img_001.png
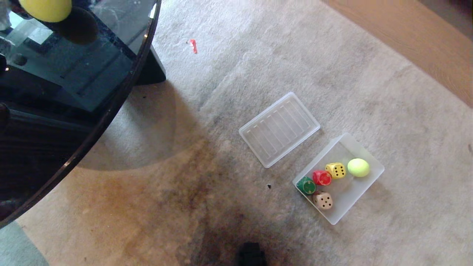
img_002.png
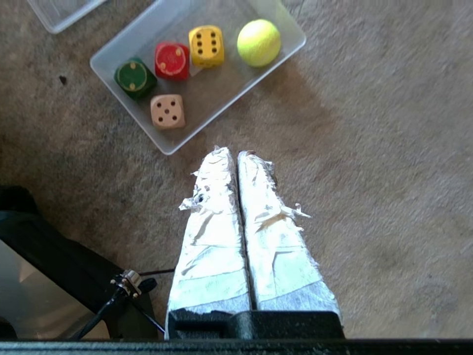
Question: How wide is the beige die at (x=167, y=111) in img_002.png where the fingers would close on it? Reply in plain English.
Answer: My estimate is 0.051 m.

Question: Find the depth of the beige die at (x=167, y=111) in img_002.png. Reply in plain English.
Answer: Around 0.494 m.

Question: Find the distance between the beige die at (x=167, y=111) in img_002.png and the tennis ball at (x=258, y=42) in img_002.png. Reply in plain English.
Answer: They're about 0.172 m apart.

